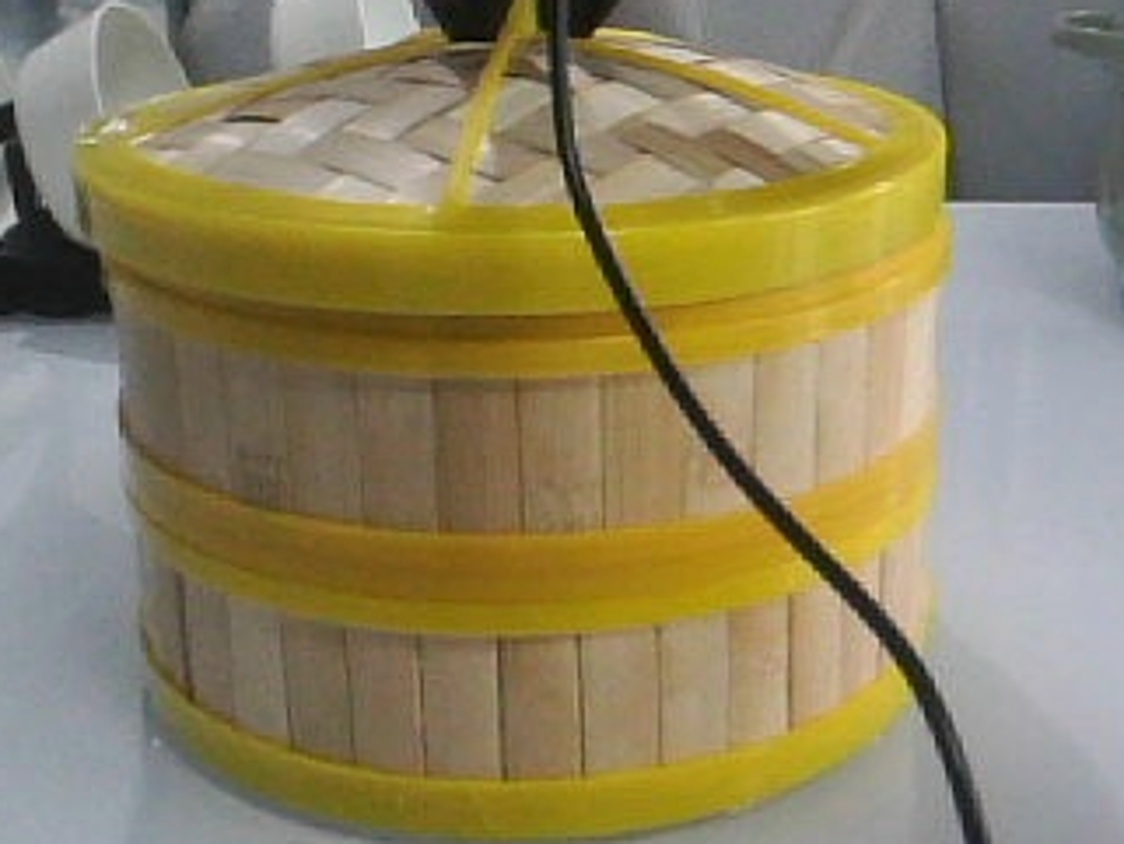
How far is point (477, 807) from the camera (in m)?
0.394
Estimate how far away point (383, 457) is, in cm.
37.0
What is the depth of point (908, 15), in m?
1.077
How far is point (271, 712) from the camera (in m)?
0.406
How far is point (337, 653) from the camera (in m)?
0.390
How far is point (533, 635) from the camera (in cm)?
38.2
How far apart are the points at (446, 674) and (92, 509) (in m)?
0.248
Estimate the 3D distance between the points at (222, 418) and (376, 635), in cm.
5.9
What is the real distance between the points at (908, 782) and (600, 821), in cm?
8.2
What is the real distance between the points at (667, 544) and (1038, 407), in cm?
33.1
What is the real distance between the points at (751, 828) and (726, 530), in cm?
7.7
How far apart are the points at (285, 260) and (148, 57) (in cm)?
51.4
